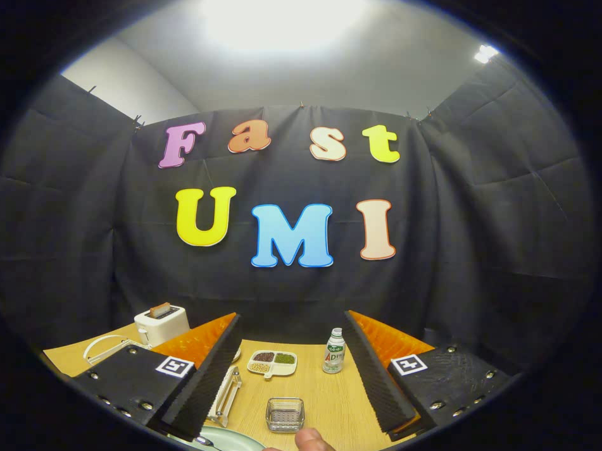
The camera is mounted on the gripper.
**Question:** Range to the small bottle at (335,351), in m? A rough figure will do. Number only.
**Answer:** 0.47

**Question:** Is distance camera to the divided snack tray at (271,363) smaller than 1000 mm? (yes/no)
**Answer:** yes

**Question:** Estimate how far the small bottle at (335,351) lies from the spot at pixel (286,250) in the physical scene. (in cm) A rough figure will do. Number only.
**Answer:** 49

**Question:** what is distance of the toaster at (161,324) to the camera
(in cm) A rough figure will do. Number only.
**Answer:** 48

